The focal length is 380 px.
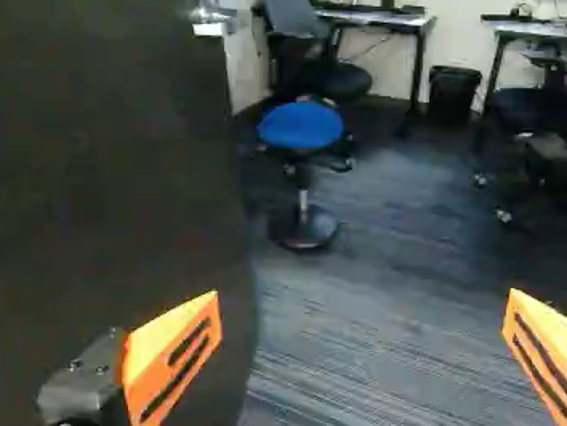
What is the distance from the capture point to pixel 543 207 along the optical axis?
6.026 feet

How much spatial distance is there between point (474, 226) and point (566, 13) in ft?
5.487

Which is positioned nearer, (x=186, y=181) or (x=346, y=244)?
(x=186, y=181)

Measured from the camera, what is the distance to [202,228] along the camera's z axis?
810 millimetres

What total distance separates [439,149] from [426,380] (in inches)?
68.03

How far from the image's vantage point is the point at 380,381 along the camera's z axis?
45.82 inches

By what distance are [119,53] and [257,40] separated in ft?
8.420

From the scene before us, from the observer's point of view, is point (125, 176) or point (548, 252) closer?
point (125, 176)

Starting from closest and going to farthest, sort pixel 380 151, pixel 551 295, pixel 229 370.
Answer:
1. pixel 229 370
2. pixel 551 295
3. pixel 380 151

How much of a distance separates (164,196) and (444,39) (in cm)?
273.3

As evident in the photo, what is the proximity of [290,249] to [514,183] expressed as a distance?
140.1 centimetres

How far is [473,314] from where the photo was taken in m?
1.329

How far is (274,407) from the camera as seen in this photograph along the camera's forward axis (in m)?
1.142

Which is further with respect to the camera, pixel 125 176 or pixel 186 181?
pixel 186 181

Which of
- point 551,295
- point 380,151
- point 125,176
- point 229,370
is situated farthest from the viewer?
point 380,151

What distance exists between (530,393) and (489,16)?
92.66 inches

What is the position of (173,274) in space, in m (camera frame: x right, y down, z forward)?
(-0.183, 0.106, 0.702)

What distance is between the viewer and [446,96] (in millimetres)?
2658

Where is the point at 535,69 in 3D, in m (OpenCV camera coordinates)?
(1.763, -1.015, 2.427)

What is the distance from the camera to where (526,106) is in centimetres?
161.7

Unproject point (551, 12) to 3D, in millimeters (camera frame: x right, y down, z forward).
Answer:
(1736, -1319, 2225)

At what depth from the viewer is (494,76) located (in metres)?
2.506

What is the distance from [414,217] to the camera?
1.857 meters
